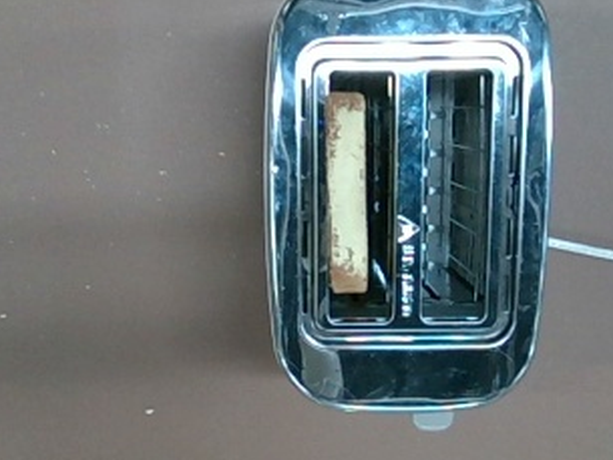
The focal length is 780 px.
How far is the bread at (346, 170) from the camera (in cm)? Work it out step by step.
Physical size ≈ 11.0 cm
Edges: (346, 93), (346, 294)
Size in pixels = 294 - 93 = 201 px
Depth = focal length × physical size / size in pixels = 780 × 11.0 / 201 = 42.7 cm
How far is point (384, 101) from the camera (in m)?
0.427
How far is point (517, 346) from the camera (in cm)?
44.0
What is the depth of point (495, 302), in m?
0.439
